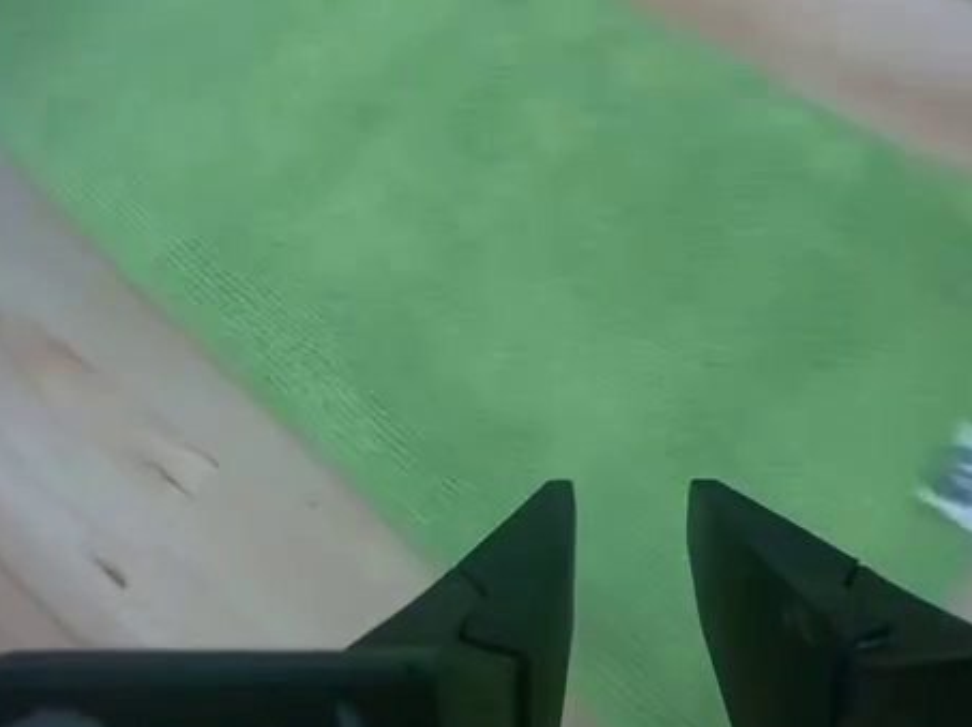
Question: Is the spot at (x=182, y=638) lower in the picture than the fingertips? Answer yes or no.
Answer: yes

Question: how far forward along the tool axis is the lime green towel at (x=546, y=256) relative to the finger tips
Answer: 3.7 in

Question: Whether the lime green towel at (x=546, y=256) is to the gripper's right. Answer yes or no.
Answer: no

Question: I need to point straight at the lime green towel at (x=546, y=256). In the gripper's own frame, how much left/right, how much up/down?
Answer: left by 0.6 in, up by 0.9 in

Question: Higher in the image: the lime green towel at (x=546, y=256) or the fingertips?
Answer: the lime green towel at (x=546, y=256)

